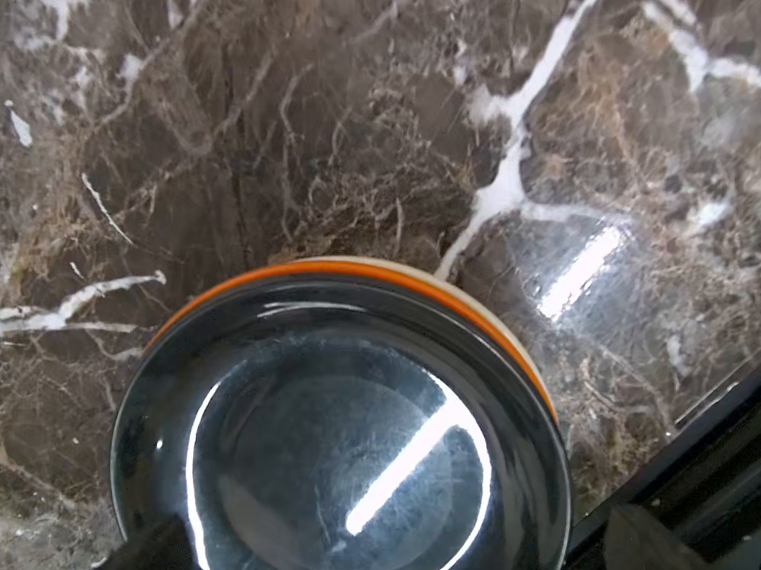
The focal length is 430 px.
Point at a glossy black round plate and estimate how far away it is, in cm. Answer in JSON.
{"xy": [425, 561], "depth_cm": 15.6}
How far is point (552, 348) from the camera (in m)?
0.159
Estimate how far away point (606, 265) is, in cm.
14.9
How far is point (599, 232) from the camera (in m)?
0.147
